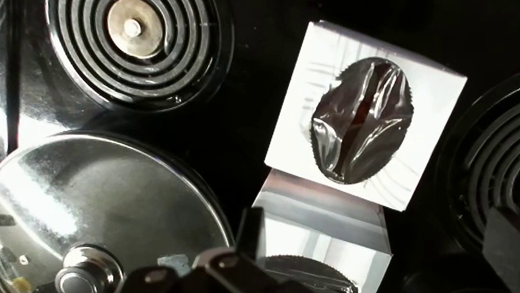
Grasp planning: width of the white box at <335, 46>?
4.3 in
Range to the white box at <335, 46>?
10.5 in
